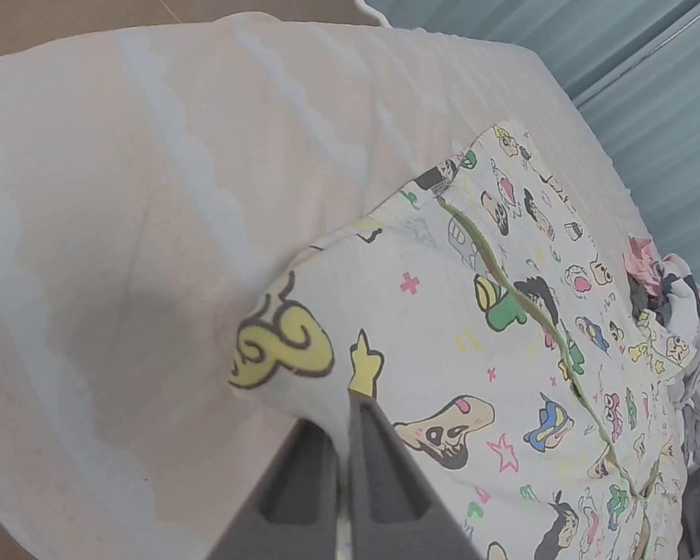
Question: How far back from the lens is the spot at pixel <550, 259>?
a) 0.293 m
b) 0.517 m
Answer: a

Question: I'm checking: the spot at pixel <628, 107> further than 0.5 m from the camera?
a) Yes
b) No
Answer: a

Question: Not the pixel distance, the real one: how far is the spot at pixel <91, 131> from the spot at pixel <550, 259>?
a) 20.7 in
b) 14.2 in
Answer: b

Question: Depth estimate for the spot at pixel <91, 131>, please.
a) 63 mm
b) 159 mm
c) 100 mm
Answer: c

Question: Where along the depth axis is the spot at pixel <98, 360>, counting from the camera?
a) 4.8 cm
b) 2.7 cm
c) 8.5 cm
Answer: c

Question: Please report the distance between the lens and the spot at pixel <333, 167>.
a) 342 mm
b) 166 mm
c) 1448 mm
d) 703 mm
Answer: b

